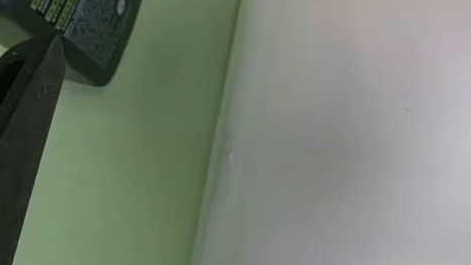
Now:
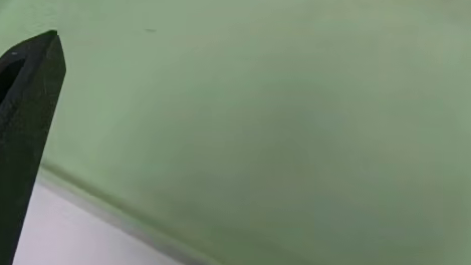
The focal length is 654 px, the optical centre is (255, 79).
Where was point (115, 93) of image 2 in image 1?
out of view
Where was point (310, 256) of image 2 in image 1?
out of view
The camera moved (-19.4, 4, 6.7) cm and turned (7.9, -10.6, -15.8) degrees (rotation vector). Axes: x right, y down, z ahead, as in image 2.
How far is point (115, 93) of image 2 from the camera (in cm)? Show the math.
In image 1: out of view, so can't triangulate
Depth ~ 30.7 cm
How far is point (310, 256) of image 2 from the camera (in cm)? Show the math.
In image 1: out of view, so can't triangulate
Depth ~ 25.3 cm
